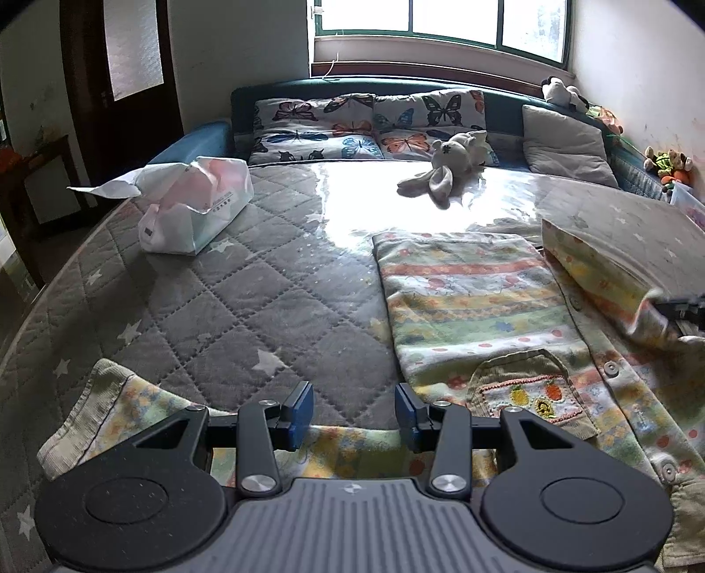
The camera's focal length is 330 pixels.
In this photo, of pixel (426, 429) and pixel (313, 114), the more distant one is pixel (313, 114).
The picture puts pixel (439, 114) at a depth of 137 cm.
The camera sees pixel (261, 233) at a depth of 31 cm.
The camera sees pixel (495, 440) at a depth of 9 cm.
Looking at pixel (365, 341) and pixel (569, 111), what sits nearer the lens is pixel (365, 341).
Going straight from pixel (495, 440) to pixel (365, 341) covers 13 cm.
